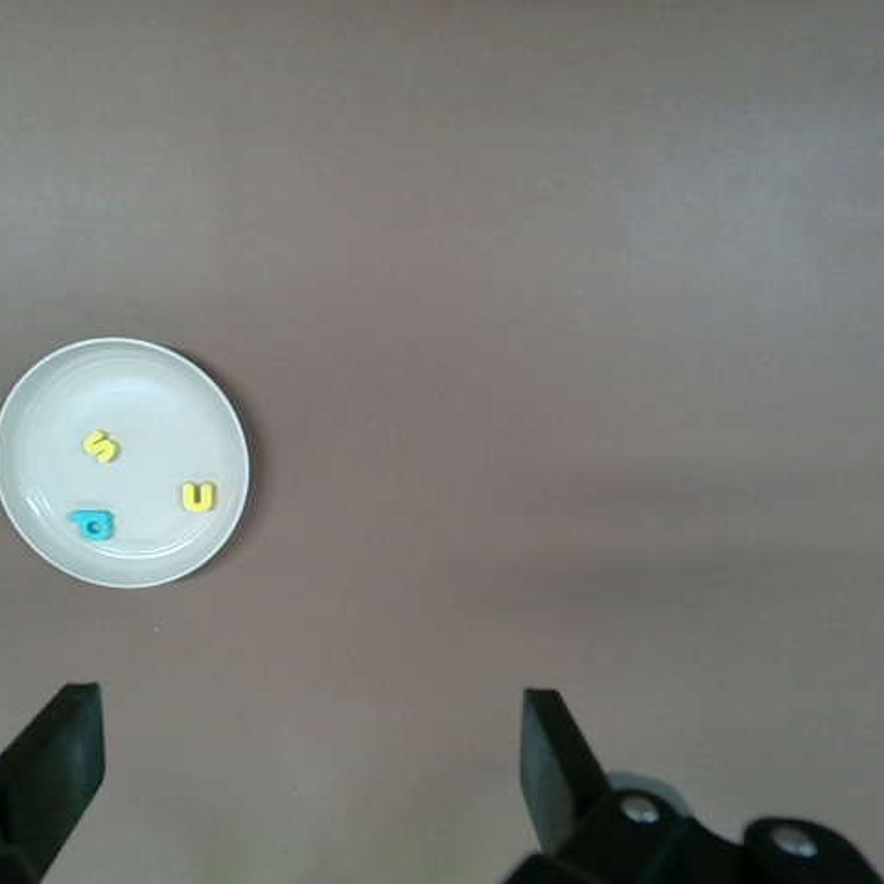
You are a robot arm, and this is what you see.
Tell me the gap between the fingertips and the plate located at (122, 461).
(A) 20 cm
(B) 45 cm
B
